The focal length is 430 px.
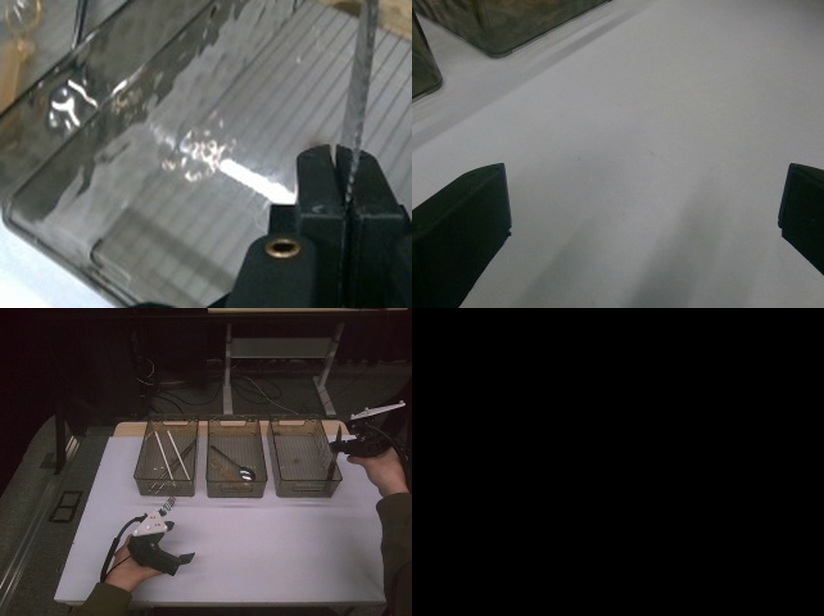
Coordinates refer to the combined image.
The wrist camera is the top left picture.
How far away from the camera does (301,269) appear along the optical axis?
0.064 m

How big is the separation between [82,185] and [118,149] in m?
0.025

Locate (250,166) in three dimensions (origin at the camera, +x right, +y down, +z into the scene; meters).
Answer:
(0.028, 0.008, 0.262)

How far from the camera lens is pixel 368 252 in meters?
0.074

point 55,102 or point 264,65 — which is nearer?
point 55,102

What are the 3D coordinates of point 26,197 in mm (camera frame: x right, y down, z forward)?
(-74, 19, 197)

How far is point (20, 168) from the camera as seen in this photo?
24.0 centimetres

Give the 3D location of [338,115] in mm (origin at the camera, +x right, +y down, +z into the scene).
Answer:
(86, -25, 266)

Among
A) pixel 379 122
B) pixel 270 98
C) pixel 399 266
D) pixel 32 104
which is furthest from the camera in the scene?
pixel 270 98

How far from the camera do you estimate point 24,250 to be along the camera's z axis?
0.266 metres

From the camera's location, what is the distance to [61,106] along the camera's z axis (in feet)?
0.784

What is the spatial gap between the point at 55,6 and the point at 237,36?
166 mm

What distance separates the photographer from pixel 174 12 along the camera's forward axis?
10.67 inches

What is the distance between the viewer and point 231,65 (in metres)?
0.282

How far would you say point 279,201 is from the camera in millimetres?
248

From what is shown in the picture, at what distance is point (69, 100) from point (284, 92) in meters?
0.131

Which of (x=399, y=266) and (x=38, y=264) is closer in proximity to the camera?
(x=399, y=266)

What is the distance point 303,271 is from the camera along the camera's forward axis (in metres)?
0.063

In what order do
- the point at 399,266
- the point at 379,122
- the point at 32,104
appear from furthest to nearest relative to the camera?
1. the point at 379,122
2. the point at 32,104
3. the point at 399,266

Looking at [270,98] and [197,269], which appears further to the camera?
[270,98]

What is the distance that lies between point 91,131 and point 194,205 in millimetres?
78

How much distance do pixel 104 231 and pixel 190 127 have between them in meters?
0.080
